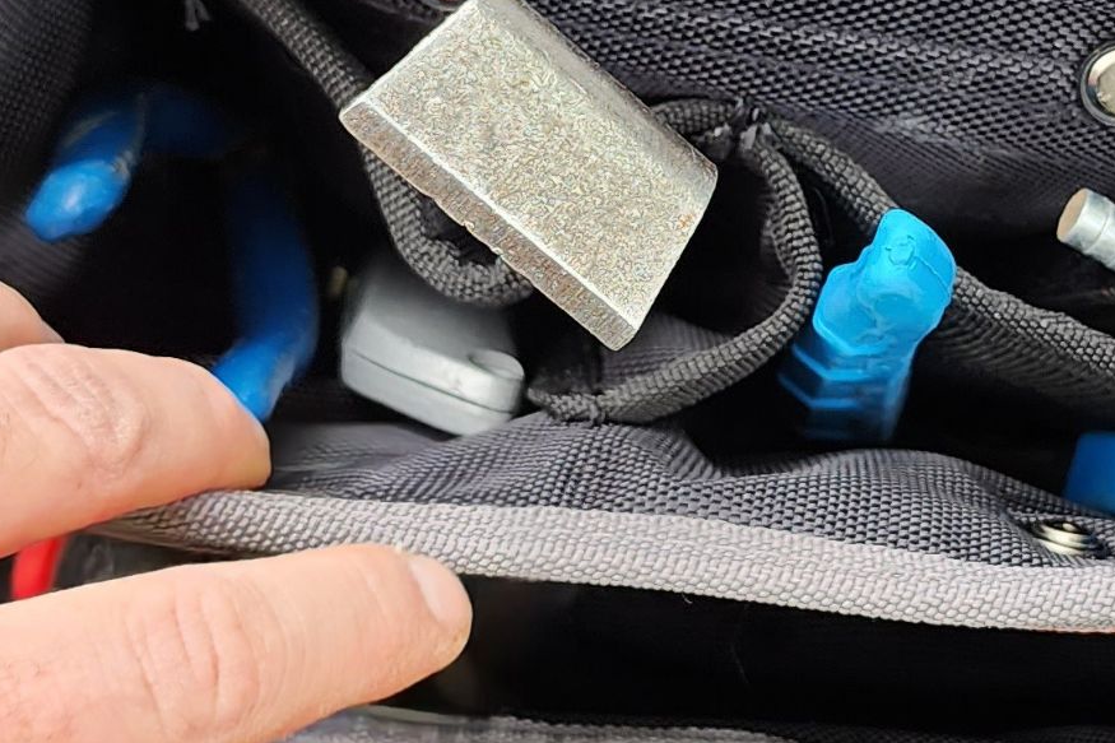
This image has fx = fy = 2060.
At what distance from the camera does the white plastic object appear (cm)? -> 27.7 cm
